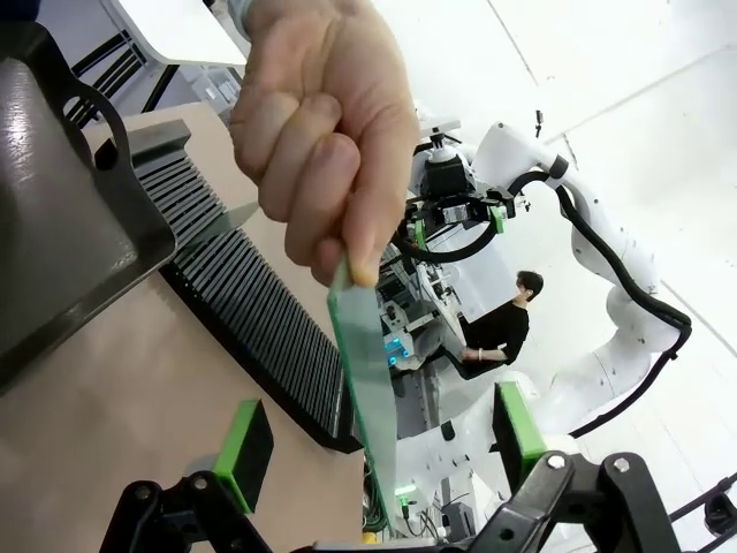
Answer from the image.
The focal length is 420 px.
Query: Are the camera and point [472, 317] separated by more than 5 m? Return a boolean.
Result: False
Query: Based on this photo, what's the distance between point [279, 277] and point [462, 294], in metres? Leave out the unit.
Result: 2.180
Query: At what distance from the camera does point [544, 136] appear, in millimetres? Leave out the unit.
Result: 3867
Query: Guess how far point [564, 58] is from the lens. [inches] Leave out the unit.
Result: 134.0
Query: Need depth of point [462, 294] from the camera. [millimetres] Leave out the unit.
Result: 2666
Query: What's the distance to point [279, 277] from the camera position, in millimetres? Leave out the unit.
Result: 618
